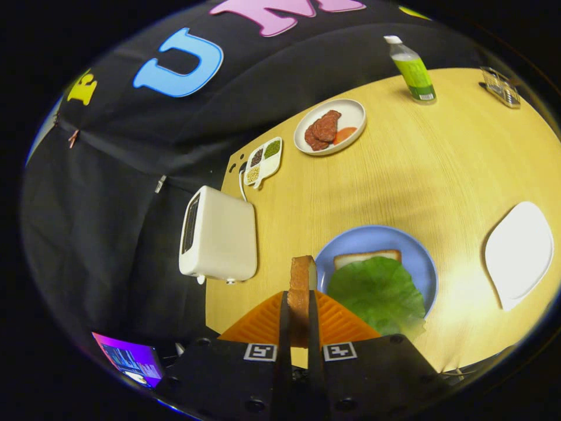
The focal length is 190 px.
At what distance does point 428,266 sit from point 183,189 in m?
1.14

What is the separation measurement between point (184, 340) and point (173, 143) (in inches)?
46.79

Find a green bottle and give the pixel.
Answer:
(413, 69)

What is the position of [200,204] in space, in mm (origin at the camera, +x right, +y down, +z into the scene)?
(-175, -15, 391)

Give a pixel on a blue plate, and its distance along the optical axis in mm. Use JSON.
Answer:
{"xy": [366, 236], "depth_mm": 265}

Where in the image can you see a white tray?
[520,252]

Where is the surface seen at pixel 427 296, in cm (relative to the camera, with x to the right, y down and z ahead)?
(18.6, 12.6, 16.7)

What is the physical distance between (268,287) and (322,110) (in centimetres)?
54.0

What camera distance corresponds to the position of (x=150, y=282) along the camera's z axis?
744 millimetres

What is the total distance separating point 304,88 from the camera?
1.613 feet

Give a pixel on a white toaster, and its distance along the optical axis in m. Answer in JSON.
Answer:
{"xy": [220, 236], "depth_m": 0.384}

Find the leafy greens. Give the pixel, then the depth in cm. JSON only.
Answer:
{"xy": [378, 293], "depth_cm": 20.4}

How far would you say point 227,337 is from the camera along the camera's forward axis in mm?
77

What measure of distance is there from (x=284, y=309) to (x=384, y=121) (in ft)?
1.41

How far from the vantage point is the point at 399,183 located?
272 mm

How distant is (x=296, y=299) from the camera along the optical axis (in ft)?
0.40

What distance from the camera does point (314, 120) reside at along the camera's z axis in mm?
473

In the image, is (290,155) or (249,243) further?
(290,155)

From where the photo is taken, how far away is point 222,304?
48.7 cm

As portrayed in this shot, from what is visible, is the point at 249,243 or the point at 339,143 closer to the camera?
the point at 339,143

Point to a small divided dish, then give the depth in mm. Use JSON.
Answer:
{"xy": [263, 162], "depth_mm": 566}

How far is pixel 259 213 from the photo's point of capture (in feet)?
1.67

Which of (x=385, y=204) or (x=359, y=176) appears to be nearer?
(x=385, y=204)
